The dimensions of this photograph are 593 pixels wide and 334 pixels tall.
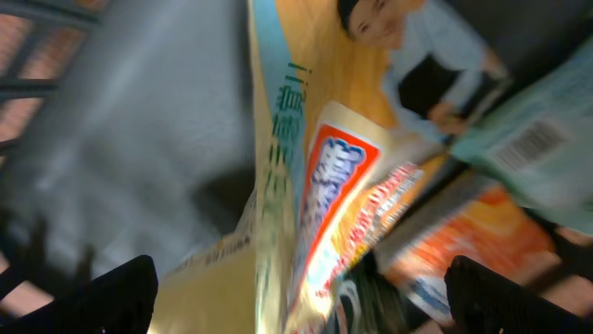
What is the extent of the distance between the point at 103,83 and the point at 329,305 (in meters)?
0.157

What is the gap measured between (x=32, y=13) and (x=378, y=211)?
0.151 meters

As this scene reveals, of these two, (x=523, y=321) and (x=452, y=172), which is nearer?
(x=523, y=321)

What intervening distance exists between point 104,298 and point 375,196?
10.9 centimetres

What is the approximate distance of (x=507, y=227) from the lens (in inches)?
5.66

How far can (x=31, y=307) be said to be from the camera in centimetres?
16.3

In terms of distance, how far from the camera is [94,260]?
18.2 cm

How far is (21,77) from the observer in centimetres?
11.3

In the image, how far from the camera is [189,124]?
15.3 centimetres

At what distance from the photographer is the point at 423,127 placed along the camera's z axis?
0.143 meters

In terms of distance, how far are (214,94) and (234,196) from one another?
56 mm

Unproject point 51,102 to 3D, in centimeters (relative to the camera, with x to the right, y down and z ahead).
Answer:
(-11.2, -3.0, 13.5)

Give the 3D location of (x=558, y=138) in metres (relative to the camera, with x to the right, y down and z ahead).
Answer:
(0.113, -0.013, 0.130)

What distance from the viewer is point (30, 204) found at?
0.164 meters

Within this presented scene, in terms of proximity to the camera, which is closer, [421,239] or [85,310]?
[85,310]

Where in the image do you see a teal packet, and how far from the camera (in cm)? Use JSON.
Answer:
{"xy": [543, 139], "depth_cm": 13.2}

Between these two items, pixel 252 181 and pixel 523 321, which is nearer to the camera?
pixel 523 321

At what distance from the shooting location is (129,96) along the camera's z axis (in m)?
0.146
